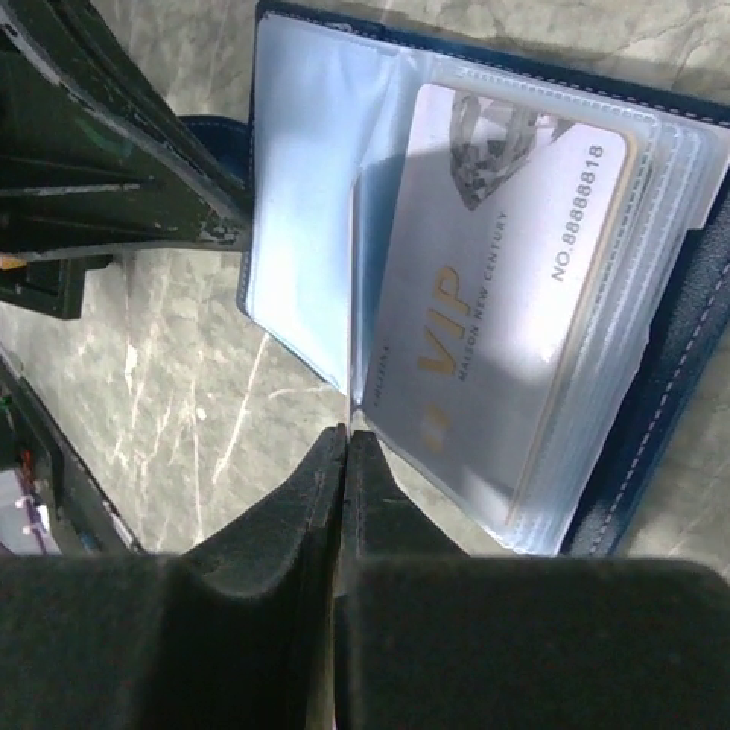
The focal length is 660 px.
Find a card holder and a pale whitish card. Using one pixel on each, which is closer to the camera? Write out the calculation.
Card holder: pixel (345, 69), depth ≈ 17.0 cm
Pale whitish card: pixel (511, 171), depth ≈ 13.4 cm
Comparison: 13.4 < 17.0
Closer to the camera: pale whitish card
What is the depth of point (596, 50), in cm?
12.7
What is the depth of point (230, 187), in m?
0.21
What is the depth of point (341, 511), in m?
0.10
